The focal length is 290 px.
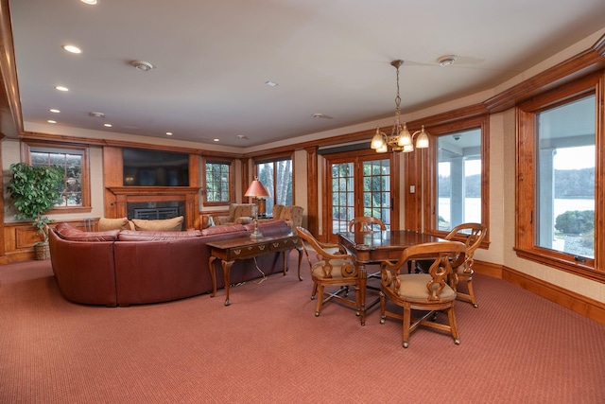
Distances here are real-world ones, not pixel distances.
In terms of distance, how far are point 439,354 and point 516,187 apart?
262 centimetres

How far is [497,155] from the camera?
400 cm

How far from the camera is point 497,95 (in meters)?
3.58

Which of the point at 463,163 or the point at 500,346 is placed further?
the point at 463,163

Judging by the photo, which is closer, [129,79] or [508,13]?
[508,13]

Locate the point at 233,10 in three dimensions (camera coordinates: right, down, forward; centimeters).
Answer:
(-53, -145, 220)

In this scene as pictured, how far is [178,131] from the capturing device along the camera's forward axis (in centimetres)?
642

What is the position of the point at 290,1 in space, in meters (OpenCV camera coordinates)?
(-0.09, -1.45, 2.09)

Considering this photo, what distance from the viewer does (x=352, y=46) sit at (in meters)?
2.76

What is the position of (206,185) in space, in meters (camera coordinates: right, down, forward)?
(-2.70, -0.45, 8.13)

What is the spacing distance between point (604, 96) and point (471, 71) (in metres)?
1.21

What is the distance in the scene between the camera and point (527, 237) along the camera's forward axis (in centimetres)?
361

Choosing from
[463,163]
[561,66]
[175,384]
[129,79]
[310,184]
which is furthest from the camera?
[310,184]

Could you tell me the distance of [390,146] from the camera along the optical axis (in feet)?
10.4

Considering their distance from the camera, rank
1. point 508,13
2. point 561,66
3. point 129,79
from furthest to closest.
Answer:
point 129,79 > point 561,66 > point 508,13

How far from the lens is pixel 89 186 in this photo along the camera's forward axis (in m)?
6.18

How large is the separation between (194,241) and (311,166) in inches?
157

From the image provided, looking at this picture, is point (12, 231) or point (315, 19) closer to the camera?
point (315, 19)

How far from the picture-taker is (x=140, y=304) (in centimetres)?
321

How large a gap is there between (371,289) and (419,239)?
3.06 ft

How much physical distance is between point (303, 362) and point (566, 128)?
3730 mm

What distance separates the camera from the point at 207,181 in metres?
8.17

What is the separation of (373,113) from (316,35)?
275cm
